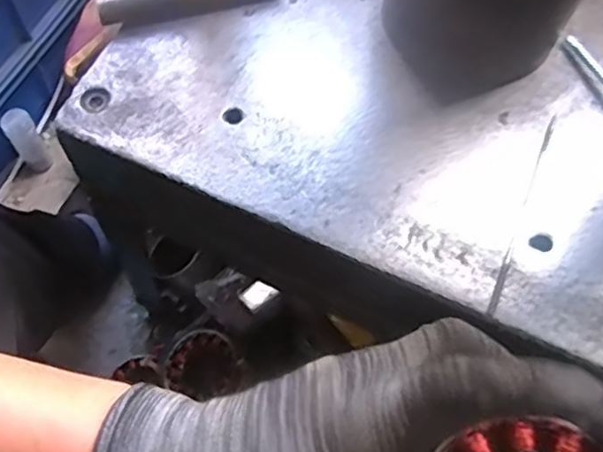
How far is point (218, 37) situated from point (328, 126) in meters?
0.111

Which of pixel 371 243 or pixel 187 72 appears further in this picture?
pixel 187 72

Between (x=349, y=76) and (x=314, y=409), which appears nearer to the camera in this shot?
(x=314, y=409)

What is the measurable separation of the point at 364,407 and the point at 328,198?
21.4 centimetres

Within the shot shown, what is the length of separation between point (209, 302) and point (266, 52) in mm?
326

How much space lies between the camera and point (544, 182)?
45.4cm

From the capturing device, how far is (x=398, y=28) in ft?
1.587

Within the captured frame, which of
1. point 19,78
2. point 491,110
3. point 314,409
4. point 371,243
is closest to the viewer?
point 314,409

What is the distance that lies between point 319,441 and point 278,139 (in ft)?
0.847

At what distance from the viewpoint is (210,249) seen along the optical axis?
30.03 inches

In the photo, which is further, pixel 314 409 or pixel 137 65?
pixel 137 65

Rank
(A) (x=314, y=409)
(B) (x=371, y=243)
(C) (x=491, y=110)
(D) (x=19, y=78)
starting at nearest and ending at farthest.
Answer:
(A) (x=314, y=409)
(B) (x=371, y=243)
(C) (x=491, y=110)
(D) (x=19, y=78)

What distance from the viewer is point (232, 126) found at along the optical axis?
45.9cm

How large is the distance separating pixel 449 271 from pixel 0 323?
1.036 ft

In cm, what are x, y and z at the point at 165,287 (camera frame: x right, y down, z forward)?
(-17.9, 8.0, 84.1)

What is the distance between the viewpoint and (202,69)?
47.6 centimetres

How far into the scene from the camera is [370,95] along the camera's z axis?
1.562 ft

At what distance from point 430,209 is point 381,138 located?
0.061m

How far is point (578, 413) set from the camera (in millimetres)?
232

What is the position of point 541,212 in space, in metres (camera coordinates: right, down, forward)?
(0.158, -0.009, 0.445)

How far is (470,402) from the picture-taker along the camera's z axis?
23.2 centimetres

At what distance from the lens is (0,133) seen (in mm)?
843

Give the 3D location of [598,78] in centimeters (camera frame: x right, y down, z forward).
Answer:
(21.5, -10.8, 49.2)
